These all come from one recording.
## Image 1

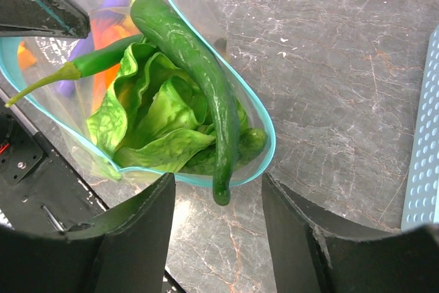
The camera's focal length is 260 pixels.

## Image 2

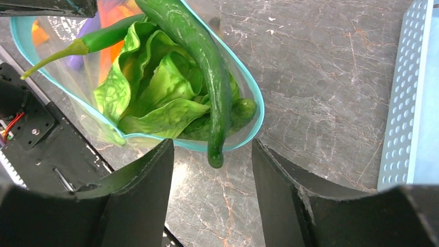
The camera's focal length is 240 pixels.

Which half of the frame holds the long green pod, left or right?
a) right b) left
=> b)
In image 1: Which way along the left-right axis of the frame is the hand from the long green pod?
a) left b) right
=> b)
